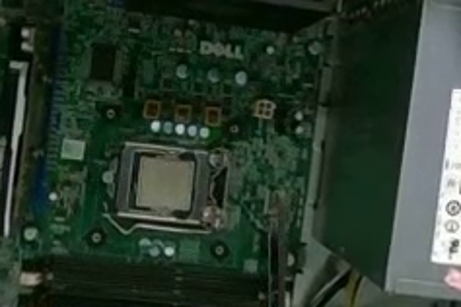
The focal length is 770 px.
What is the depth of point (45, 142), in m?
0.441
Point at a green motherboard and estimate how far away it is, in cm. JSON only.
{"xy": [100, 133], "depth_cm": 46.1}
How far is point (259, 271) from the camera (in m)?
0.478
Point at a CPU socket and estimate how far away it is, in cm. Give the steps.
Pixel: (164, 189)
Edge pixels: (116, 181), (215, 192)
Apparent size = √((215 - 116)² + (192 - 181)²) = 100 px
Actual size ≈ 5.9 cm
Distance = focal length · actual size / apparent size = 770 · 5.9 / 100 = 45.4 cm
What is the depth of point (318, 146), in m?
0.484
